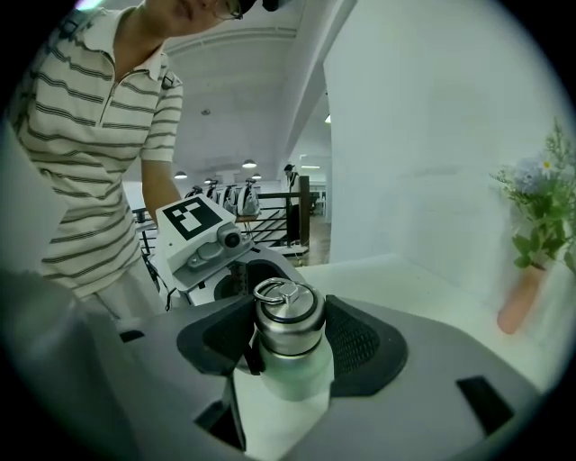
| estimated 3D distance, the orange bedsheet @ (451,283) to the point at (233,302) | Orange bedsheet not visible. |
| range to the lid | 0.074 m. |
